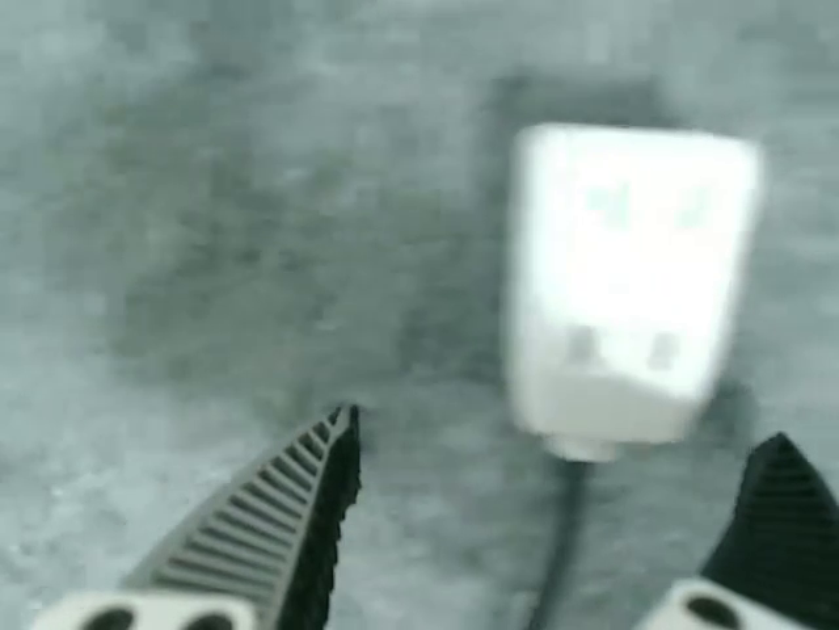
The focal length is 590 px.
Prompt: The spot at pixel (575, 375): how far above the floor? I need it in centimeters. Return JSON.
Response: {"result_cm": 1.9}

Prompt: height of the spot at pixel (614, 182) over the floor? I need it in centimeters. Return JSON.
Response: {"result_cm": 2.0}

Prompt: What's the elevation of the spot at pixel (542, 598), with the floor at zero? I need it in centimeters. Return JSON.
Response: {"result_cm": 0.0}

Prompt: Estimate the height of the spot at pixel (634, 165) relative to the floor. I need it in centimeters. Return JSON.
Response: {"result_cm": 2.0}

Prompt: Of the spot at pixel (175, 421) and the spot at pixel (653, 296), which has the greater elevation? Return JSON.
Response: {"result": "spot at pixel (653, 296)"}

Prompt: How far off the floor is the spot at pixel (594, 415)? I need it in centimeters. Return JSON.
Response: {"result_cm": 1.9}

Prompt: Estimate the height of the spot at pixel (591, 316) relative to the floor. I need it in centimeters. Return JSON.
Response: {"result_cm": 2.0}

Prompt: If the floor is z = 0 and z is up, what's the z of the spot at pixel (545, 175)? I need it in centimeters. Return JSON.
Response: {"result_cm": 1.9}

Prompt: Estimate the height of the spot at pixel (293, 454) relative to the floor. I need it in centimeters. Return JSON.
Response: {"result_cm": 1.8}

